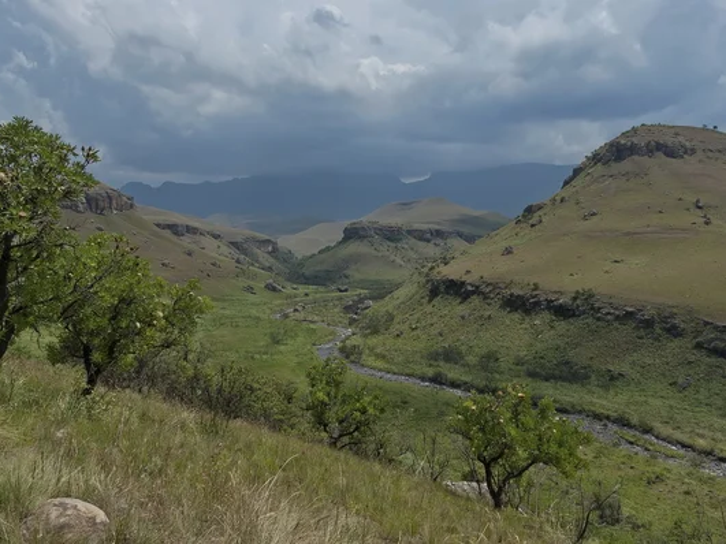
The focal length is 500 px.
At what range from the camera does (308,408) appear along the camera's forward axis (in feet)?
117

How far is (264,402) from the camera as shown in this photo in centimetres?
4369

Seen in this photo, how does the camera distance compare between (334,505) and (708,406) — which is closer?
(334,505)

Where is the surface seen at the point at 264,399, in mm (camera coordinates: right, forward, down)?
(-8791, 44310, 11393)

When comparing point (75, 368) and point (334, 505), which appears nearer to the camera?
point (334, 505)

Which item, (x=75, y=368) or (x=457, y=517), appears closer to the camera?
(x=457, y=517)

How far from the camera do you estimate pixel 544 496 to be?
129 feet

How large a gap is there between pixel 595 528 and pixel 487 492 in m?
10.5

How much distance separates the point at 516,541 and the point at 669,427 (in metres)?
68.8

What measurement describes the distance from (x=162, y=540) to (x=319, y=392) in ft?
105

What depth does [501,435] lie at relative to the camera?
20420 millimetres

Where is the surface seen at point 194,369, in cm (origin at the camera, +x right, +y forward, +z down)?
(-1103, 3247, 641)

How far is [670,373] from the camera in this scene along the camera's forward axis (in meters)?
77.8

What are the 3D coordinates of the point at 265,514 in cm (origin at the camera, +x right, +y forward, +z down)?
(-82, 419, 204)

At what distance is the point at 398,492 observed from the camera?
288 inches

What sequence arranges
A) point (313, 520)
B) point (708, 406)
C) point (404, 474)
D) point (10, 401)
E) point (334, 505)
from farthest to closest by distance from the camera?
point (708, 406), point (404, 474), point (10, 401), point (334, 505), point (313, 520)

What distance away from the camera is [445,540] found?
522 centimetres

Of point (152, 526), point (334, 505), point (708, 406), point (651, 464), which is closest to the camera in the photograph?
point (152, 526)

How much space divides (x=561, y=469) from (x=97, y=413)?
717 inches

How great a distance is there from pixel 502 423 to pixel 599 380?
6897 cm

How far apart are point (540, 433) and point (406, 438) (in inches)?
1360

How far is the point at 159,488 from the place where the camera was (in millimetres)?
4645

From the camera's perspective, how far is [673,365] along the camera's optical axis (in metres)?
79.1
